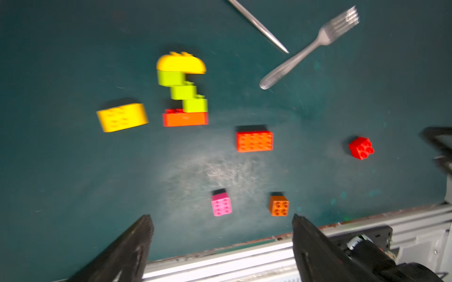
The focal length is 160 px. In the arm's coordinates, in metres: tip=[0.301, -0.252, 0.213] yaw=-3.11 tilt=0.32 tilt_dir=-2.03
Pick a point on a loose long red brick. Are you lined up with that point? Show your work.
Loose long red brick: pixel (254, 141)
Going straight down, the gripper lands at: (206, 143)
Offset right in the picture: about 0.086 m
Offset up in the picture: about 0.003 m
Picture right, in the arm's axes = (cos(yaw), sin(yaw)) = (cos(-3.11), sin(-3.11)) = (-1.000, -0.032)
Picture up, in the arm's axes = (-sin(yaw), cos(yaw)) = (0.032, -1.000)
Move = offset right * picture right + offset up * picture up = 0.086 * (-1.000, -0.032) + 0.003 * (0.032, -1.000) = (-0.086, -0.006) m
New position = tip + move = (0.301, -0.252) + (-0.086, -0.006) = (0.215, -0.258) m
Length of the move = sqrt((-0.086)^2 + (-0.006)^2) = 0.086 m
Lined up (within 0.02 m)? 0.086 >= 0.02, so no
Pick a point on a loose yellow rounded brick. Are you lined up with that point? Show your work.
Loose yellow rounded brick: pixel (122, 117)
Going straight down, the gripper lands at: (206, 143)
Offset right in the picture: about -0.131 m
Offset up in the picture: about 0.048 m
Picture right, in the arm's axes = (cos(yaw), sin(yaw)) = (cos(-3.11), sin(-3.11)) = (-1.000, -0.032)
Picture up, in the arm's axes = (-sin(yaw), cos(yaw)) = (0.032, -1.000)
Move = offset right * picture right + offset up * picture up = -0.131 * (-1.000, -0.032) + 0.048 * (0.032, -1.000) = (0.133, -0.044) m
New position = tip + move = (0.301, -0.252) + (0.133, -0.044) = (0.434, -0.296) m
Length of the move = sqrt(0.133^2 + (-0.044)^2) = 0.140 m
Lined up (within 0.02 m)? 0.140 >= 0.02, so no
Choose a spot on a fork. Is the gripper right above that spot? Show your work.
Fork: pixel (310, 47)
Going straight down, the gripper lands at: (206, 143)
Offset right in the picture: about 0.192 m
Offset up in the picture: about 0.160 m
Picture right, in the arm's axes = (cos(yaw), sin(yaw)) = (cos(-3.11), sin(-3.11)) = (-1.000, -0.032)
Picture up, in the arm's axes = (-sin(yaw), cos(yaw)) = (0.032, -1.000)
Move = offset right * picture right + offset up * picture up = 0.192 * (-1.000, -0.032) + 0.160 * (0.032, -1.000) = (-0.187, -0.166) m
New position = tip + move = (0.301, -0.252) + (-0.187, -0.166) = (0.114, -0.418) m
Length of the move = sqrt((-0.187)^2 + (-0.166)^2) = 0.250 m
Lined up (within 0.02 m)? 0.250 >= 0.02, so no
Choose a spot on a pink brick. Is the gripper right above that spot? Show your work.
Pink brick: pixel (221, 203)
Going straight down, the gripper lands at: (206, 143)
Offset right in the picture: about 0.025 m
Offset up in the picture: about -0.109 m
Picture right, in the arm's axes = (cos(yaw), sin(yaw)) = (cos(-3.11), sin(-3.11)) = (-1.000, -0.032)
Picture up, in the arm's axes = (-sin(yaw), cos(yaw)) = (0.032, -1.000)
Move = offset right * picture right + offset up * picture up = 0.025 * (-1.000, -0.032) + (-0.109) * (0.032, -1.000) = (-0.028, 0.108) m
New position = tip + move = (0.301, -0.252) + (-0.028, 0.108) = (0.273, -0.144) m
Length of the move = sqrt((-0.028)^2 + 0.108^2) = 0.112 m
Lined up (within 0.02 m)? 0.112 >= 0.02, so no
